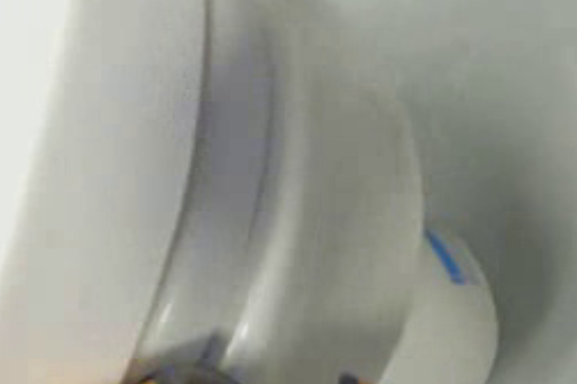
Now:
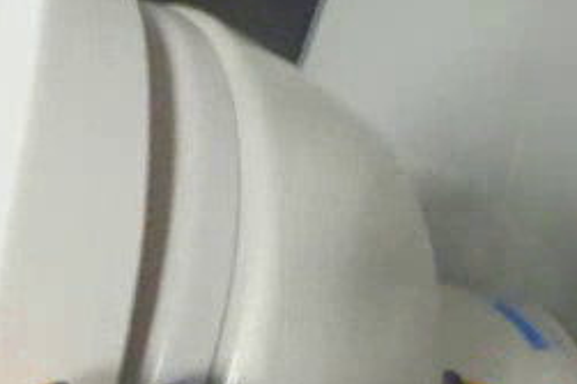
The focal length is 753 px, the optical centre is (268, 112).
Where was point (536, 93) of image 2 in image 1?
[490, 18]
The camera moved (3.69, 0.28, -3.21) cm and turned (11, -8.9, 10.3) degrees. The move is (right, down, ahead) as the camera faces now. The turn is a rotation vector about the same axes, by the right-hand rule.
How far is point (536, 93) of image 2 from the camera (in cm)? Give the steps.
Match in image 1: (490, 18)
Lens distortion: too large to triangulate
Depth by eye ≈ 57.8 cm
